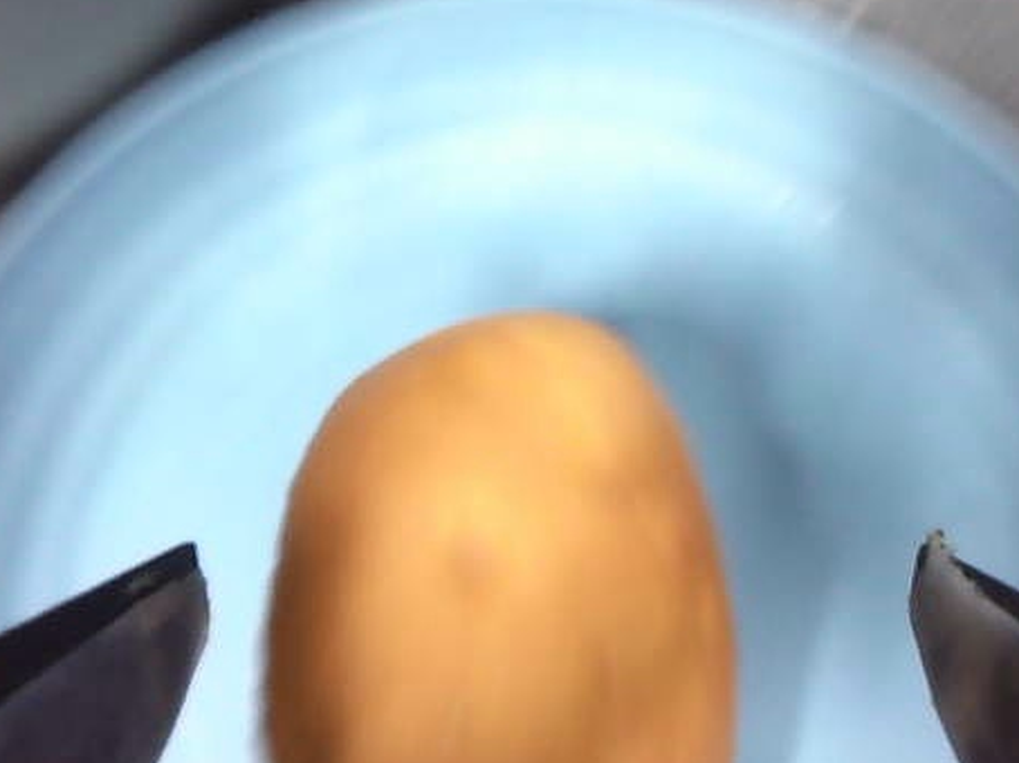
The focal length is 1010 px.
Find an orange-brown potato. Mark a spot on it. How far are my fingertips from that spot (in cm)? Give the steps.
Where the fingertips would meet: pixel (562, 571), depth ≈ 13.4 cm
Orange-brown potato: pixel (503, 660), depth ≈ 10.8 cm
Ahead = object depth − fingertip depth = 10.8 − 13.4 = -2.6 cm
Right of the fingertips ≈ -0.6 cm
Down from the fingertips ≈ 0.5 cm
Total distance = √(ahead² + right² + down²) = √((-2.6)² + (-0.6)² + 0.5²) = 2.7 cm
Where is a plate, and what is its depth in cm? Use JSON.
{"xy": [901, 339], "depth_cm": 16.4}
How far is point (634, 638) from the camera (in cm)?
11.0
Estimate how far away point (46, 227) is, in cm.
15.7
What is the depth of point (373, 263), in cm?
17.3
